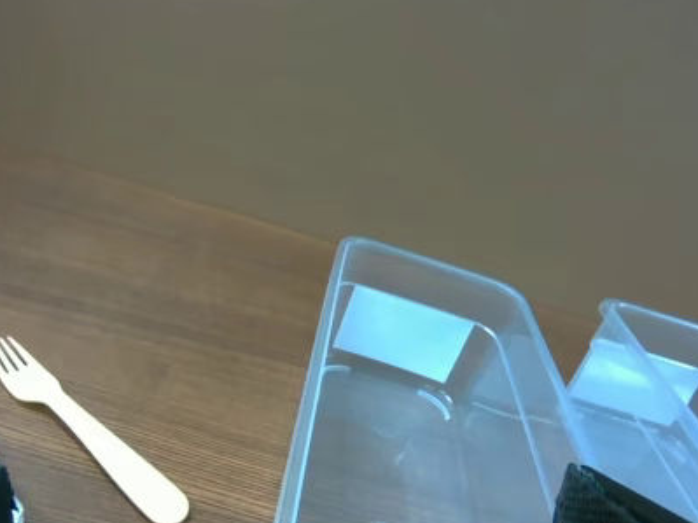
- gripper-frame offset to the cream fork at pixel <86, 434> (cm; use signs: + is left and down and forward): [+11, +13, +17]
